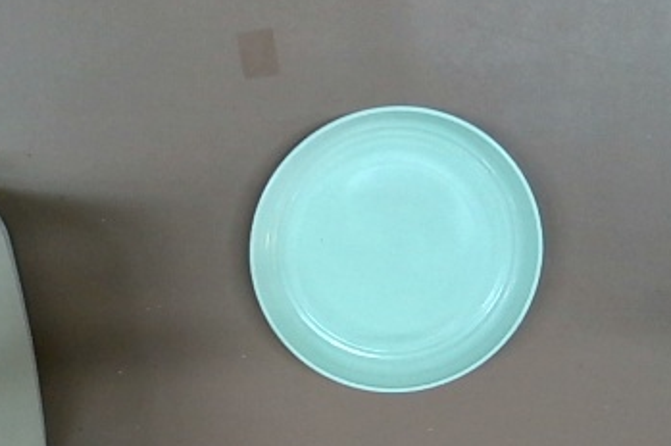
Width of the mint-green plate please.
19.9 cm
